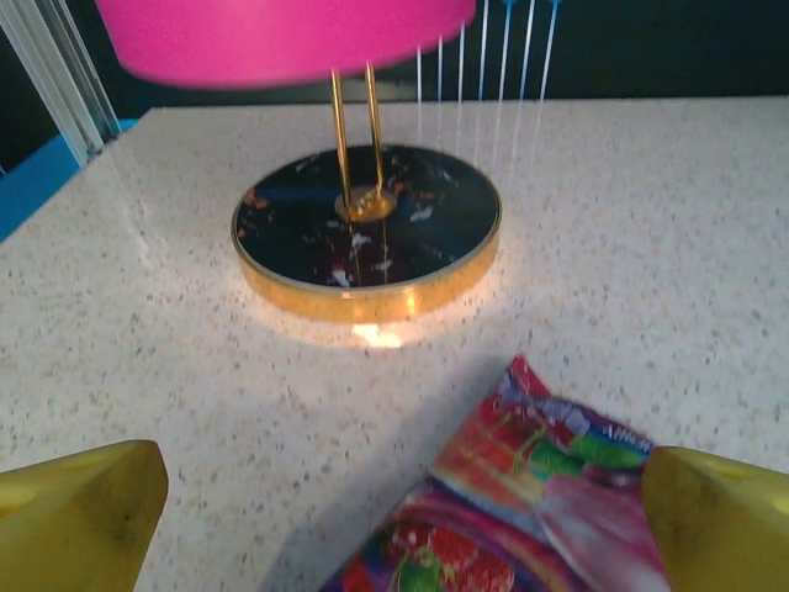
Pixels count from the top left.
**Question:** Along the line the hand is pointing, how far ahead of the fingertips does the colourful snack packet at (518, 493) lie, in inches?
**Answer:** 1.2 inches

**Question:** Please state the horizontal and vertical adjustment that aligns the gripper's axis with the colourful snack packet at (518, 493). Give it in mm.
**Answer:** 34 millimetres right, 41 millimetres down

